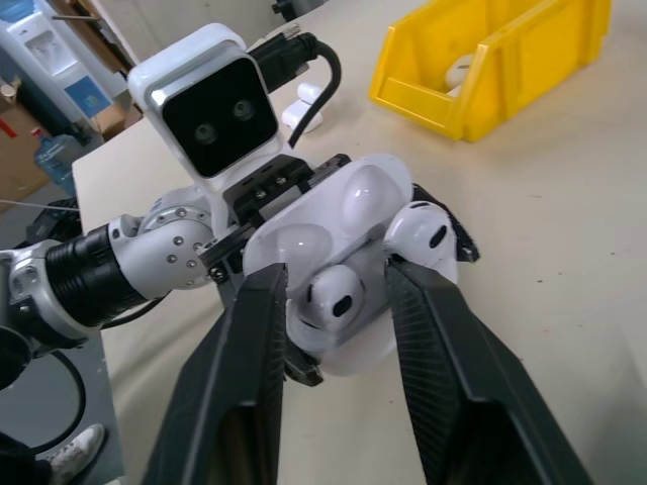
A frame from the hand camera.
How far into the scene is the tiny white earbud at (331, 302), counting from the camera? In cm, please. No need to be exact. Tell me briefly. The z-distance from the camera to the tiny white earbud at (331, 302) is 11 cm.
